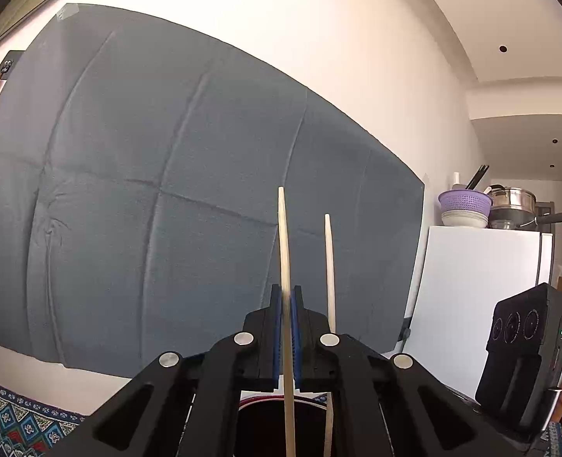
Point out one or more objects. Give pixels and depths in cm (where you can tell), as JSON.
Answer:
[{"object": "white fridge", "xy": [475, 291], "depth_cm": 59.4}, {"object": "dark round cup", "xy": [264, 435]}, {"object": "grey cloth", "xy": [149, 197], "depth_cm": 30.1}, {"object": "pale wooden chopstick", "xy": [285, 244]}, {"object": "patterned blue tablecloth", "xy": [9, 419]}]

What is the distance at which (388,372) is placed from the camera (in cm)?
6.4

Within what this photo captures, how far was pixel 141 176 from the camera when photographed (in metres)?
0.29

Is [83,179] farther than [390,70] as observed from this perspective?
No

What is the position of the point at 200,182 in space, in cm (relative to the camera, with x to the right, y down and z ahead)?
(-12.1, -7.0, 34.3)

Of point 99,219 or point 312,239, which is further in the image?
point 312,239

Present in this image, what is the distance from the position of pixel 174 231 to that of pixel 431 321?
2.831 ft

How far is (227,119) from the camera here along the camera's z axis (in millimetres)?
361

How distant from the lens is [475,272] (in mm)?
611

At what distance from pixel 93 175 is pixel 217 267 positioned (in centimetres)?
23.8

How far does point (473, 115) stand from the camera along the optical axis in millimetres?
1408

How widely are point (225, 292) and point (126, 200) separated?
21.0cm

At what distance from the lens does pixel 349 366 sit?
64 millimetres

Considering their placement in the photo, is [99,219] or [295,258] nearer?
[99,219]

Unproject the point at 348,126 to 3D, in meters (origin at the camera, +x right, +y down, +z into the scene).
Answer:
(0.159, -0.242, 0.520)

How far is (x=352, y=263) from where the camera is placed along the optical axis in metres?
0.54

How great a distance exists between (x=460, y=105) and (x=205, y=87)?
1866 millimetres

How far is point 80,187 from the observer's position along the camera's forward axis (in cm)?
24.2
